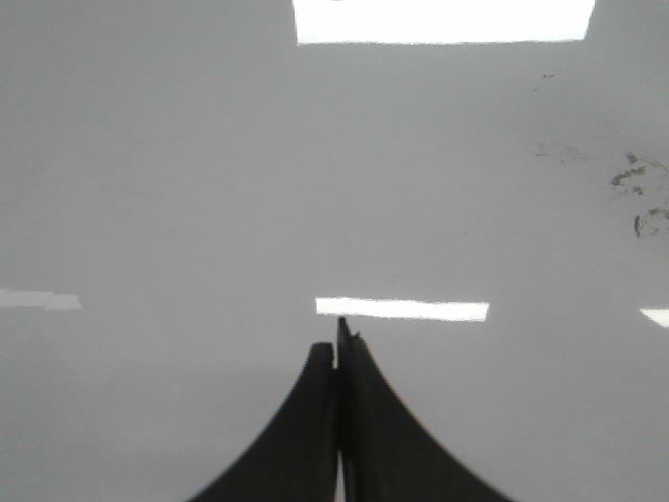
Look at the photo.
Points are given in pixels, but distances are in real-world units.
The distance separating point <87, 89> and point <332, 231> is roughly 20.9 centimetres.
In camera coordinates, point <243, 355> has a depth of 33.7 centimetres.
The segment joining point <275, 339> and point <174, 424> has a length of 8.3 centimetres.
